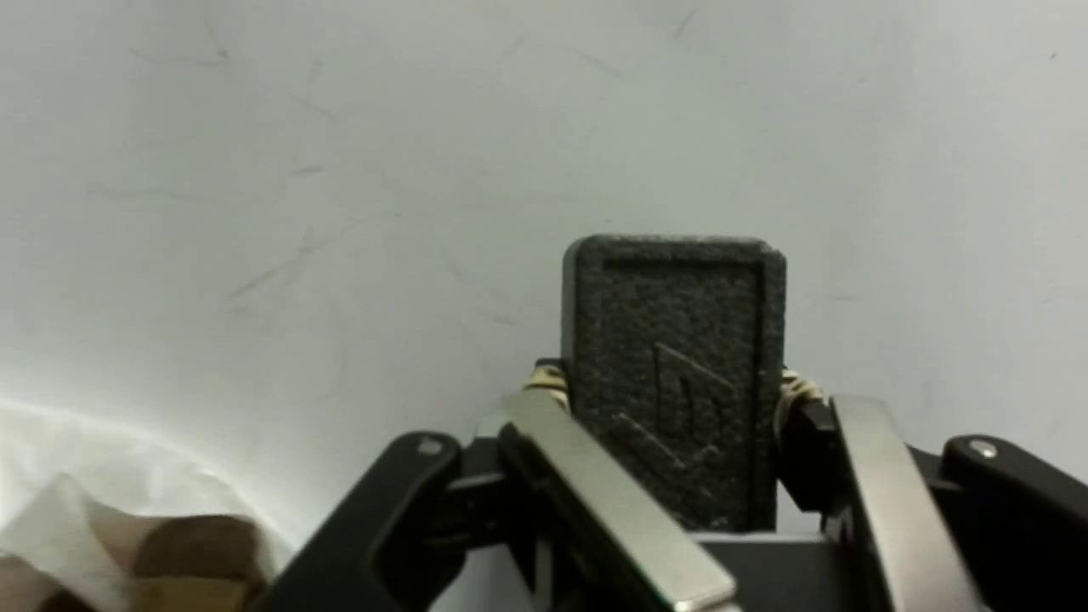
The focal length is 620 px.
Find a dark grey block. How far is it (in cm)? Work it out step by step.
Location: (674, 300)
Endpoints: (570, 378), (778, 386)
Apparent span = √((778 - 570)² + (386 - 378)²) = 208 px
True span ≈ 4.7 cm
Depth = focal length × true span / apparent span = 620 × 4.7 / 208 = 14.0 cm
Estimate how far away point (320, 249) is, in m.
0.20
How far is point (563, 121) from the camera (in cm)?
20.2
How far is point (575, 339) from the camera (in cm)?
14.0
